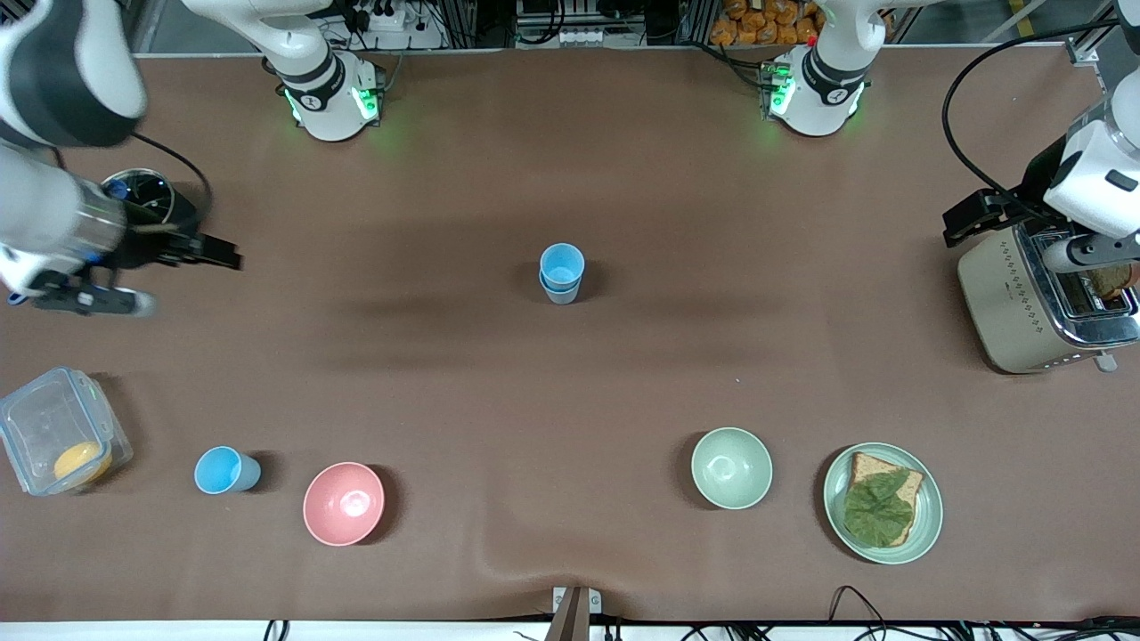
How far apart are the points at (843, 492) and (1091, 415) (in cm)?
47.9
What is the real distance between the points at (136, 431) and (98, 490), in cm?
11.2
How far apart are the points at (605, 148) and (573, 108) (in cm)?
12.5
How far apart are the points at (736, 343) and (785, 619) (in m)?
0.47
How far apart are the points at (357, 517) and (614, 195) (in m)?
0.78
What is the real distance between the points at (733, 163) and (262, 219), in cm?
99.0
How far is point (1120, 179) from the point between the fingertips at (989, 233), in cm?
21.5
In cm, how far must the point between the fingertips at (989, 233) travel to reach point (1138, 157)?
22.1
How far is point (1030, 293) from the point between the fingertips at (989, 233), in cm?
41.9
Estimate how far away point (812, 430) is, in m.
1.04
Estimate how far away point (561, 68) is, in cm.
131.8
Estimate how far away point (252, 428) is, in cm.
106.8
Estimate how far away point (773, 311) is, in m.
1.12
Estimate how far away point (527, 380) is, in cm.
108.7
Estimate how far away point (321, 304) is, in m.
1.16
